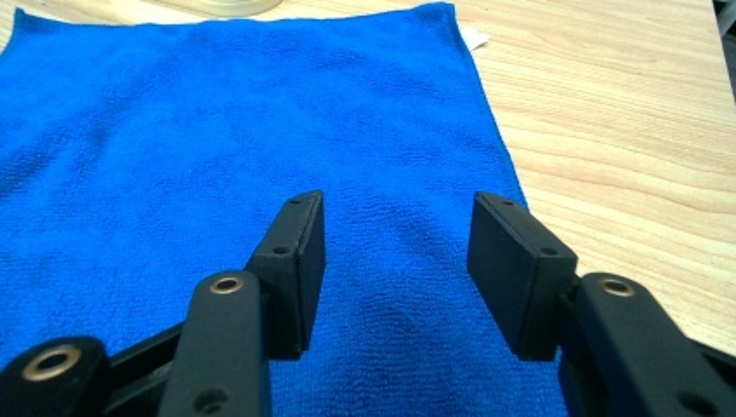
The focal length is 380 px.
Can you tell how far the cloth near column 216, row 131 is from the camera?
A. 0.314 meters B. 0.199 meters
B. 0.199 meters
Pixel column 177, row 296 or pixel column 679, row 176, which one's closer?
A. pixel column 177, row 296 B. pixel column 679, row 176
A. pixel column 177, row 296
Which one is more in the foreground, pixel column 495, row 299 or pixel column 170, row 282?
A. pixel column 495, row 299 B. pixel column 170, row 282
A. pixel column 495, row 299
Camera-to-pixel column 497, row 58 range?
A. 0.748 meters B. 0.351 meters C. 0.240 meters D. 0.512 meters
C. 0.240 meters
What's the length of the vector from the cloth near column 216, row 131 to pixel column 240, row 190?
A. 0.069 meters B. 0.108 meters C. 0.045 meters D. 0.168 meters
C. 0.045 meters
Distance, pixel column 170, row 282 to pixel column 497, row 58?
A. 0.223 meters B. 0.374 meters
A. 0.223 meters
